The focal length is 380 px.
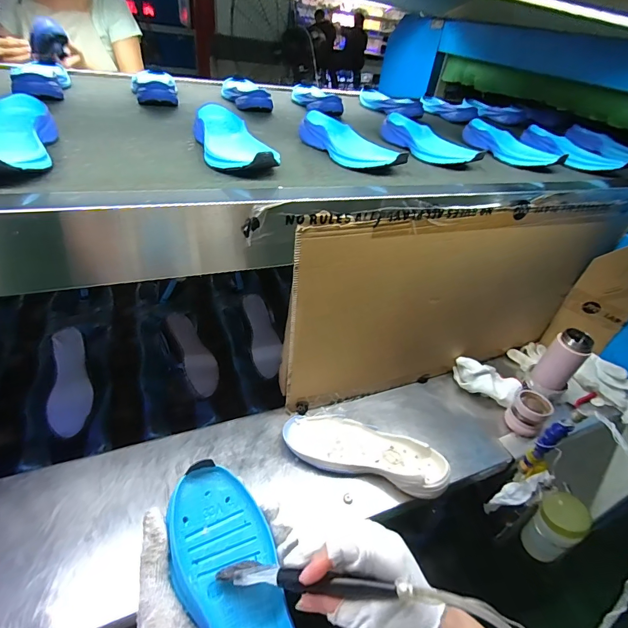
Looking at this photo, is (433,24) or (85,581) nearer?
(85,581)

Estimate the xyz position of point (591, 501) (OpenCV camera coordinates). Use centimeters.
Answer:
(74.3, 50.2, 100.2)

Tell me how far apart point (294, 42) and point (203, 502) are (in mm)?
1988

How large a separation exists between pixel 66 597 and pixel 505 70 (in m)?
1.523

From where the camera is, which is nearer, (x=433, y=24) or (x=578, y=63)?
(x=578, y=63)

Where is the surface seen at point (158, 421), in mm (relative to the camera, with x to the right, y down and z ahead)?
(-318, 220, 778)

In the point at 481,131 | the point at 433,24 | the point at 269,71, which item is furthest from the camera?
the point at 269,71

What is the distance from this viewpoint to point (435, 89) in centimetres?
133.5

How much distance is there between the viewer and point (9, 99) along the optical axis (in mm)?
502

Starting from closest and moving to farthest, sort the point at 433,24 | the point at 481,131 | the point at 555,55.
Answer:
the point at 481,131 < the point at 555,55 < the point at 433,24

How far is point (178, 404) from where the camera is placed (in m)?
0.849

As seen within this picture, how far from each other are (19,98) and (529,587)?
5.513 ft

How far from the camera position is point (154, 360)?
0.850 meters

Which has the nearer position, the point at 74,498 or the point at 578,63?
the point at 74,498

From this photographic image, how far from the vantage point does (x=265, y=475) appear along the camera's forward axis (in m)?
0.625

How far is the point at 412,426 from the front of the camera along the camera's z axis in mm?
745

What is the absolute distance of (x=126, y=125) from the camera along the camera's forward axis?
0.644m

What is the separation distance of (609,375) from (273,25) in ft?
6.118

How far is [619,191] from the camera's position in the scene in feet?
2.385

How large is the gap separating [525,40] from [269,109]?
74.2 centimetres

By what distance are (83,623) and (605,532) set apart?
129.0cm

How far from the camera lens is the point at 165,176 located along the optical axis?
0.486 m

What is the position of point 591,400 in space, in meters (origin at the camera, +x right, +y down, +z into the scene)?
(0.642, 0.200, 0.866)
